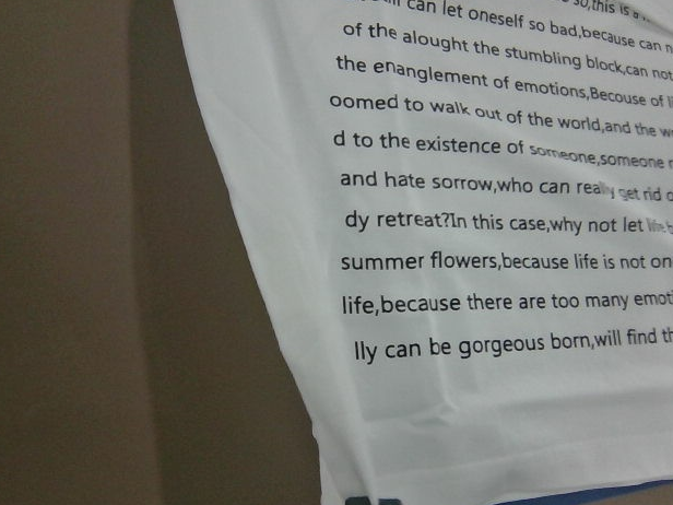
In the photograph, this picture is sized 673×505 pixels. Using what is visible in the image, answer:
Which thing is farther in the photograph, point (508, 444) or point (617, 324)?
point (617, 324)

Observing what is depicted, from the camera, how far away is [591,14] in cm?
34.0

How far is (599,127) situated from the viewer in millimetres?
321

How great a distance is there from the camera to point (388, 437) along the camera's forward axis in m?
0.242

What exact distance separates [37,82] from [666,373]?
0.367m

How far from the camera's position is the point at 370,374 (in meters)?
0.248

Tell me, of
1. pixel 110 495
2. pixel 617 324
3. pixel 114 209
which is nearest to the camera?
pixel 110 495

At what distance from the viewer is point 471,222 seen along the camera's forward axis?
28.1 cm

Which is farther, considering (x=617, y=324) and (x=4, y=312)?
(x=617, y=324)

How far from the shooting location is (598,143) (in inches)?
12.49

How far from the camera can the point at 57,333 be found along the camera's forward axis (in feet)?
0.714

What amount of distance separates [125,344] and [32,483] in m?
0.064

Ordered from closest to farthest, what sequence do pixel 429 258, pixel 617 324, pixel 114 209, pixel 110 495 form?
pixel 110 495 < pixel 114 209 < pixel 429 258 < pixel 617 324

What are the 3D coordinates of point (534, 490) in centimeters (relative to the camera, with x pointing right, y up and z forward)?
(10.0, -12.0, 25.4)

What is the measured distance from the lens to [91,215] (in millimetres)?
232

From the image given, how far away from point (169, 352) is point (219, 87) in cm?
12.4

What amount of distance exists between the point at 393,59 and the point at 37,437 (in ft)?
0.843

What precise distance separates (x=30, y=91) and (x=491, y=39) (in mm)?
257

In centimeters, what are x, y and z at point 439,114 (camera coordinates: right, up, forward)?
(5.9, 7.9, 29.0)

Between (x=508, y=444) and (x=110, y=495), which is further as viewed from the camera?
(x=508, y=444)

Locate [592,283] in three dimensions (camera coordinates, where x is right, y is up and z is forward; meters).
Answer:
(0.148, -0.018, 0.293)

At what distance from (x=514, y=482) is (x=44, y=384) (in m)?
0.222

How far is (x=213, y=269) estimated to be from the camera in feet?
0.789
